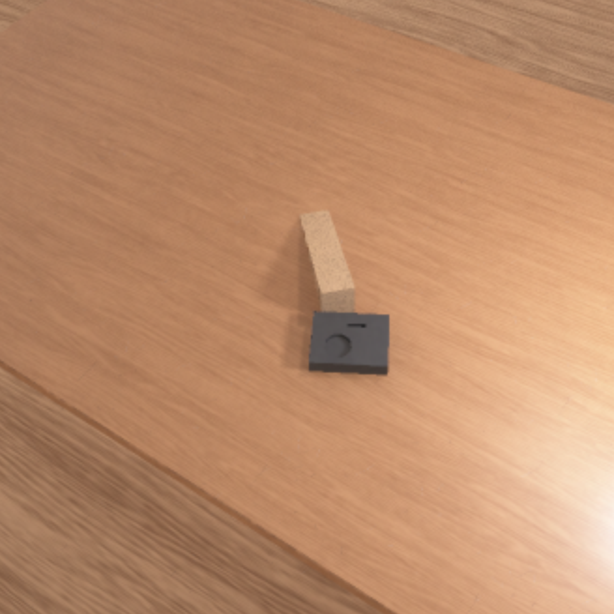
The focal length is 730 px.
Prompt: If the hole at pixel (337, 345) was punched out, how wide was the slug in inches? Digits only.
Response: 1.4

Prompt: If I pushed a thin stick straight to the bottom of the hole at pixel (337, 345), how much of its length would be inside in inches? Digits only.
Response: 0.3

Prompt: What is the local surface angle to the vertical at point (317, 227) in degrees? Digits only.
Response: 73

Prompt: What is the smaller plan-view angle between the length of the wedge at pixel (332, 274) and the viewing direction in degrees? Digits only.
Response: 6

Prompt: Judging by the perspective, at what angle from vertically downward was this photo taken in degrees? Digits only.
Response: 34

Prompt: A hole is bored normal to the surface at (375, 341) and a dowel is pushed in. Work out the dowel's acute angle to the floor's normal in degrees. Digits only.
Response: 0

